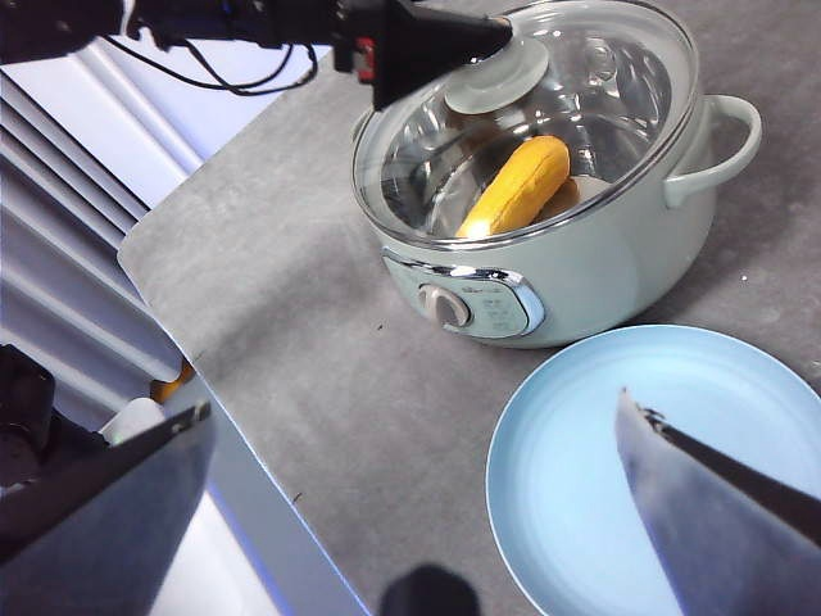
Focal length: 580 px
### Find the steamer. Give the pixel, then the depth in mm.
(616, 257), 348 millimetres

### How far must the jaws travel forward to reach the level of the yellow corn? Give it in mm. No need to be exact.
321

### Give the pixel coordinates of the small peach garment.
not in view

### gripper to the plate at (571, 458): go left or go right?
right

